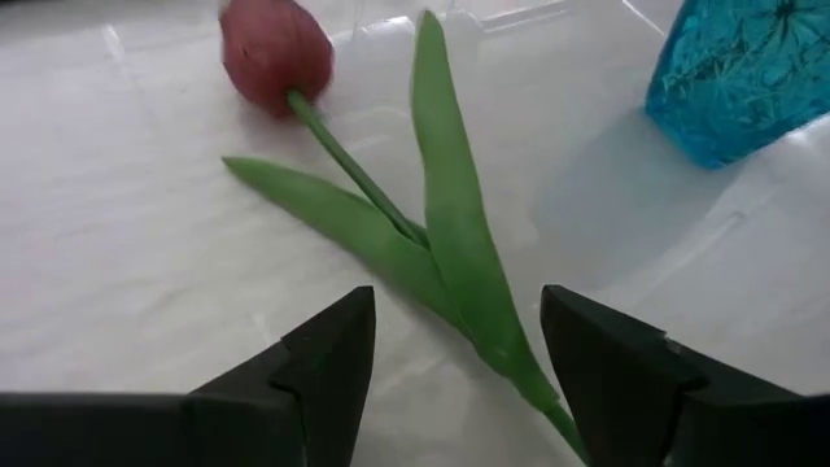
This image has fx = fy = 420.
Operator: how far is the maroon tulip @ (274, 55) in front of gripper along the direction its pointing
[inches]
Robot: 1.7
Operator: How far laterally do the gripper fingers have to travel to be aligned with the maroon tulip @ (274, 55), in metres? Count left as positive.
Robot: 0.055
